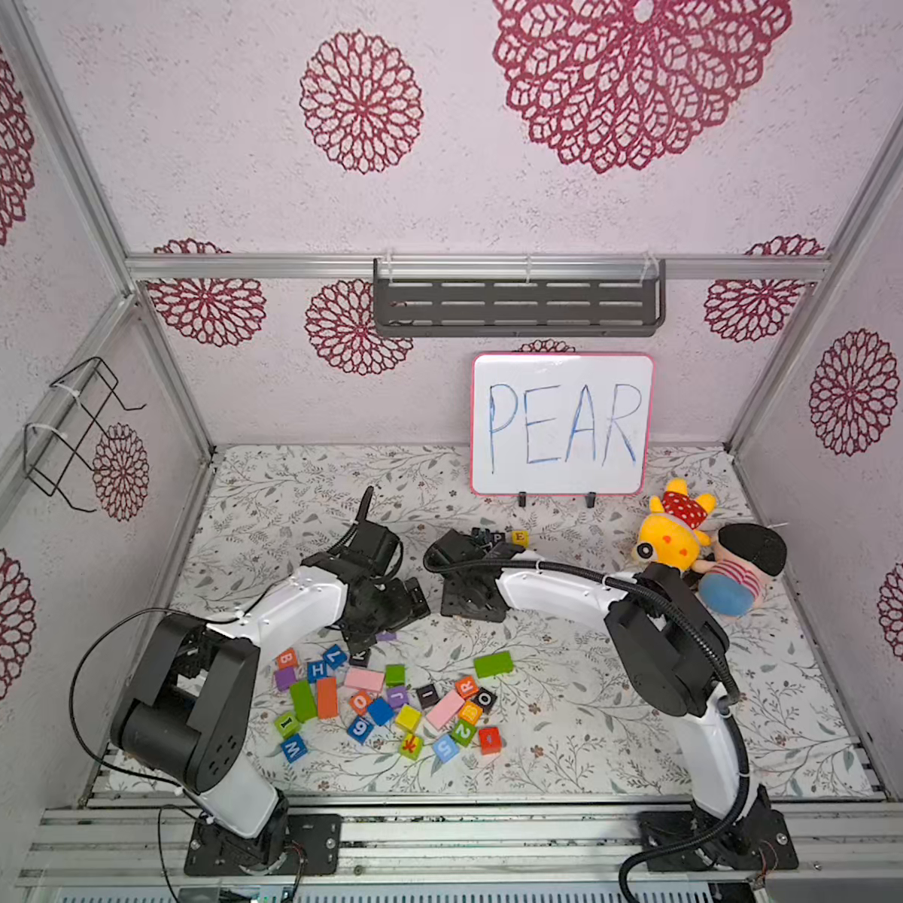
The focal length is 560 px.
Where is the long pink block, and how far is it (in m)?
(448, 706), 0.878 m
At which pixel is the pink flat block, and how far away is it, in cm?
(369, 679), 91.1 cm
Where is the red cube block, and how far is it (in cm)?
(491, 740), 82.2 cm
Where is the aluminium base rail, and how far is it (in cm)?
(65, 842), 76.6 cm
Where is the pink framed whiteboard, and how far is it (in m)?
(543, 424), 1.086 m
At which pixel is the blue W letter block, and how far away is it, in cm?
(293, 748), 82.3 cm
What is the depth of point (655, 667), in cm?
53.3
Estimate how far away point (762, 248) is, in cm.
94.8
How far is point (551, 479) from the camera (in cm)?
111.3
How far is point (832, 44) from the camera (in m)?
0.736
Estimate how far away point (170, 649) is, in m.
0.474
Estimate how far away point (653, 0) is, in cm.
70.2
